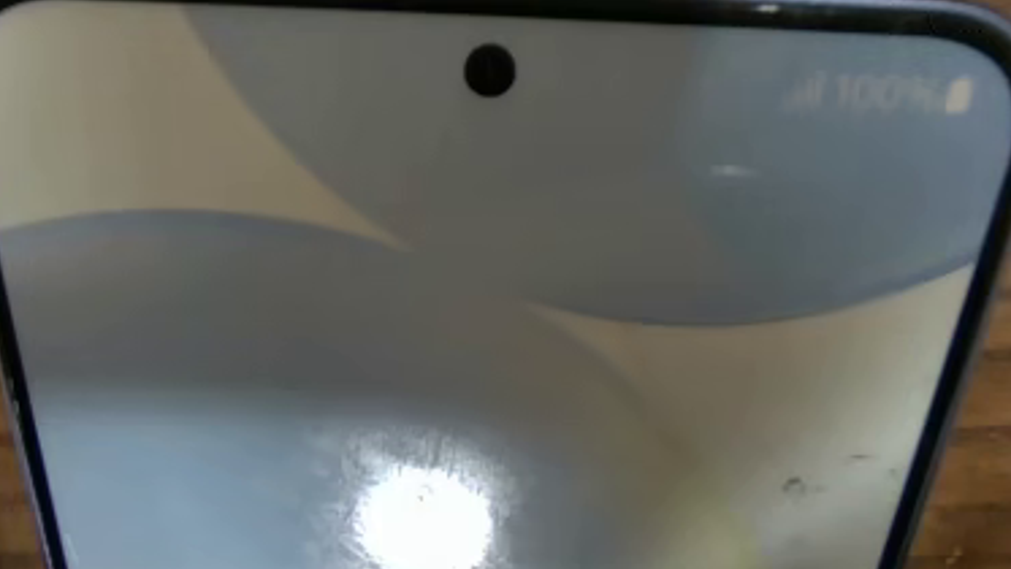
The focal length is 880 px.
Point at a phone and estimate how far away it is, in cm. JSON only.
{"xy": [489, 266], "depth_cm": 6.6}
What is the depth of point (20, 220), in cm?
6.4
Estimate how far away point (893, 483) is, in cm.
7.5
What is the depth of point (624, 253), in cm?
6.6
